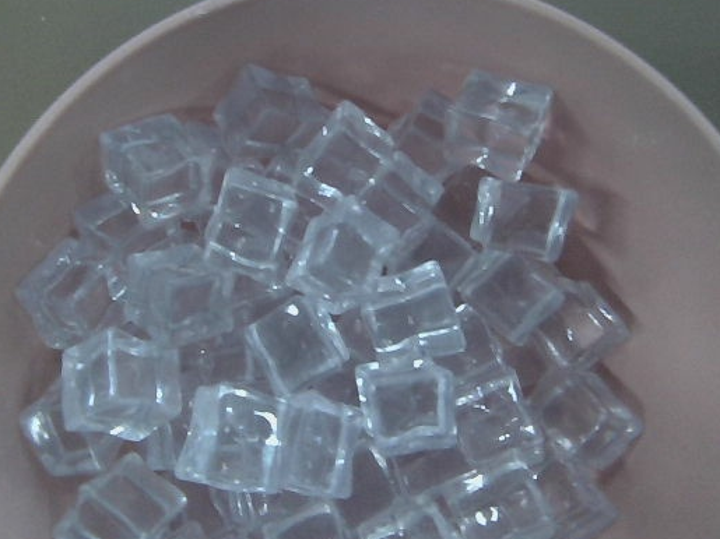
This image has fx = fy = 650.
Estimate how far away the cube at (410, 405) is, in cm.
17.9
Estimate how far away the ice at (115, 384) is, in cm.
16.2
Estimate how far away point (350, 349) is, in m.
0.182
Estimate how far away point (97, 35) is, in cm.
26.2
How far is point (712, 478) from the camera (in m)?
0.173
